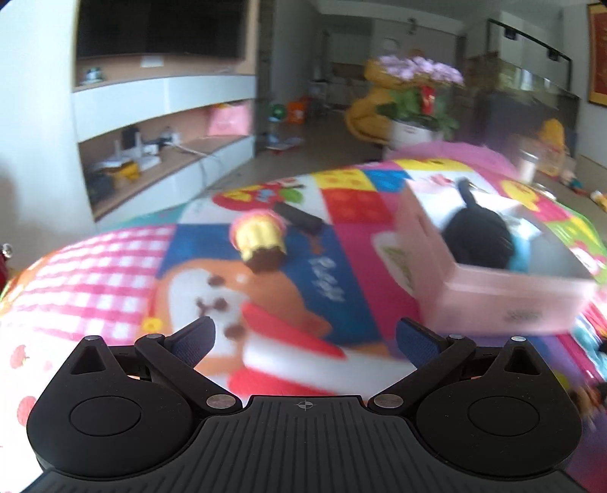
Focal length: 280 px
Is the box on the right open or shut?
The box is open at the top.

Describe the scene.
A black two-fingered gripper faces a surface covered with a bright, cartoon-patterned cloth, holding a small pink, yellow and brown object and a pale pink box with a dark item inside. Behind it is a living space with a wall-mounted screen, white and wood shelving, and purple flowers in a white pot.

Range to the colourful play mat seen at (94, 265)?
25.2 cm.

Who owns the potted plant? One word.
Unknown

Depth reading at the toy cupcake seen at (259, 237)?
25.8 cm.

